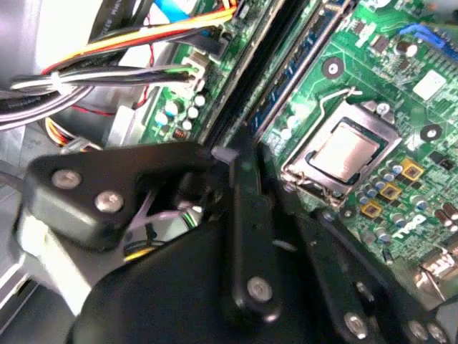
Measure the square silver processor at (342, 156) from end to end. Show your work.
True size: about 3.3 cm
Endpoints: (330, 175), (359, 132)
Size in the image = sqrt((359 - 330)^2 + (175 - 132)^2) = 52 px
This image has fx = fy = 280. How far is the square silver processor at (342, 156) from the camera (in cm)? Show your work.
Distance from the camera = focal length * true size / size in the image = 280 * 3.3 / 52 = 17.8 cm
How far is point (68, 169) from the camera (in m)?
0.082
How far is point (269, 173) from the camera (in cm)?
13.6
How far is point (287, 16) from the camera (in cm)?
14.3
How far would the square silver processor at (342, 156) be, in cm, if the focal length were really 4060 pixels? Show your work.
Distance from the camera = focal length * true size / size in the image = 4060 * 3.3 / 52 = 257.7 cm
